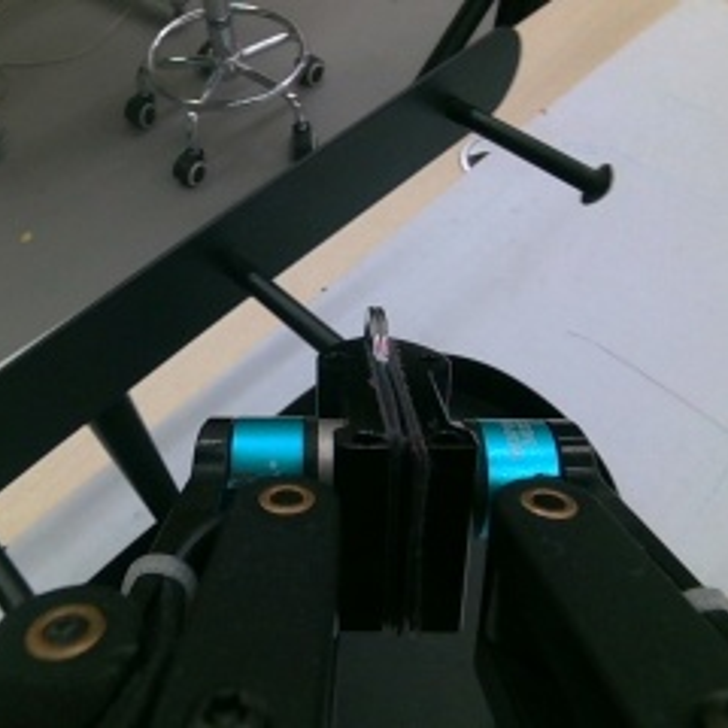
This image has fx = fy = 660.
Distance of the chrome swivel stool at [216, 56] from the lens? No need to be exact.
roughly 133 cm
